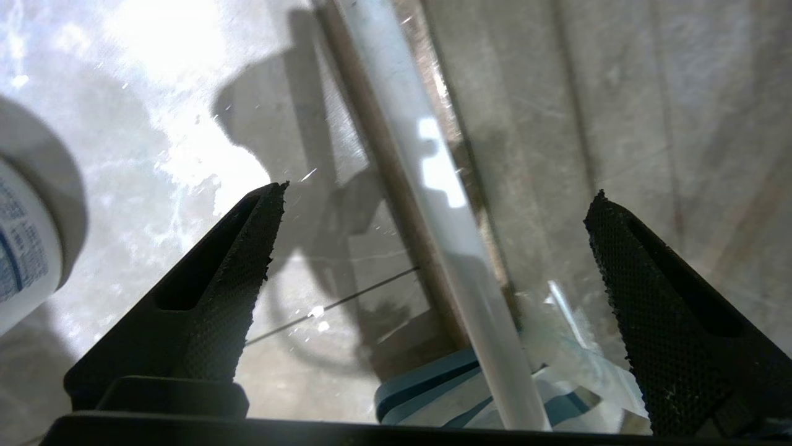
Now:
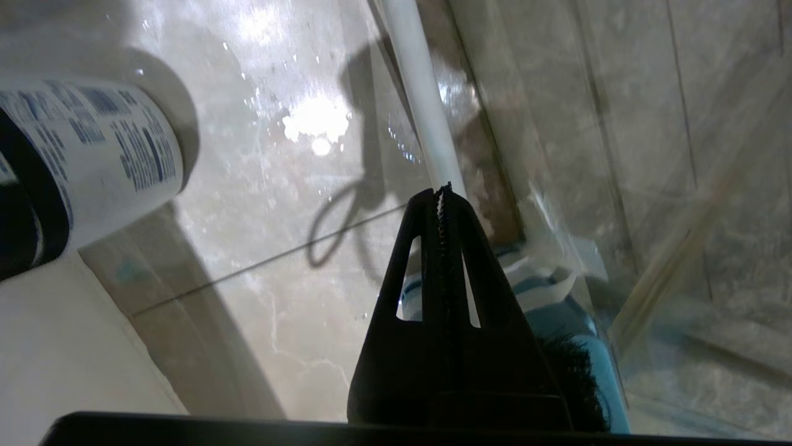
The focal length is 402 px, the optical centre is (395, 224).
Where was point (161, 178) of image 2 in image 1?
[20, 286]
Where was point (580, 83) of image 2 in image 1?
[571, 143]
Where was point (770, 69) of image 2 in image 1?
[749, 131]
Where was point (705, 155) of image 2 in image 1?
[691, 218]
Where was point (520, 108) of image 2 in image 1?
[518, 177]
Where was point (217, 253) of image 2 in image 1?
hidden
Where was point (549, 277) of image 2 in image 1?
[570, 394]
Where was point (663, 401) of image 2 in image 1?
out of view
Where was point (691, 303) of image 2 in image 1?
hidden
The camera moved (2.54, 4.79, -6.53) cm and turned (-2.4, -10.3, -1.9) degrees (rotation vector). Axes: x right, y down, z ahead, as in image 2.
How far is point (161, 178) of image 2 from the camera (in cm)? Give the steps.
In image 1: (20, 286)
Lens distortion: small
Corrected for the turn = (20, 286) rotated by (2.4, 10.3, 1.9) degrees = (137, 252)
Parallax in y = 252 − 178 = 74 px
Pixels from centre = 252 − 224 = 28 px
Depth = (focal length × move down − pixels from centre × move ahead) / parallax = (402 × 4.79 − 28 × (-6.53)) / 74 = (1925.58 − (-182.84)) / 74 = 2108.42 / 74 = 28.5 cm
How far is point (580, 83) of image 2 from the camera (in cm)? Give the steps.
In image 1: (571, 143)
Lens distortion: small
Corrected for the turn = (571, 143) rotated by (2.4, 10.3, 1.9) degrees = (671, 124)
Parallax in x = 671 − 580 = 91 px
Pixels from centre = 671 − 395 = 276 px
Depth = (focal length × move right − pixels from centre × move ahead) / parallax = (402 × 2.54 − 276 × (-6.53)) / 91 = (1021.08 − (-1802.28)) / 91 = 2823.36 / 91 = 31.0 cm
